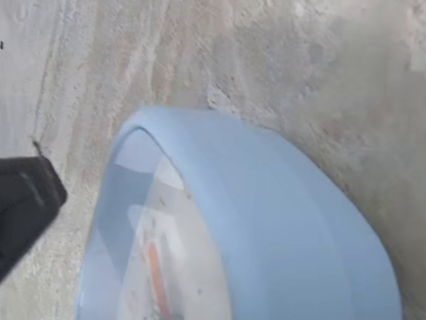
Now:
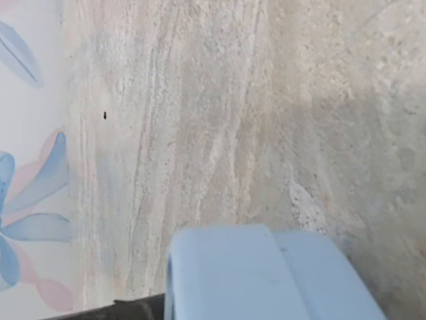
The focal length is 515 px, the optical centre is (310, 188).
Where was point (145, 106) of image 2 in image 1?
[51, 30]
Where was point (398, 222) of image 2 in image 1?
[305, 108]
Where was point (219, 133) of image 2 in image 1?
[135, 49]
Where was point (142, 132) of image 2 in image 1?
[47, 57]
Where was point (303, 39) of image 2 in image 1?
out of view
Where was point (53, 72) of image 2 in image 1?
out of view
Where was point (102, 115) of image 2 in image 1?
out of view
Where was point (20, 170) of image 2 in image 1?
out of view
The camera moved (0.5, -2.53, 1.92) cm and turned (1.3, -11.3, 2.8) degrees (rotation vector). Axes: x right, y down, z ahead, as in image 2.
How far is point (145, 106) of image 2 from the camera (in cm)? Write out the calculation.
Same point in image 1: (51, 30)
Lens distortion: small, but non-square pixels can throw off triangulation
Depth by eye ≈ 28.6 cm
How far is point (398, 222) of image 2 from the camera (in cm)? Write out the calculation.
Same point in image 1: (305, 108)
Lens distortion: small, but non-square pixels can throw off triangulation
Depth by eye ≈ 12.1 cm
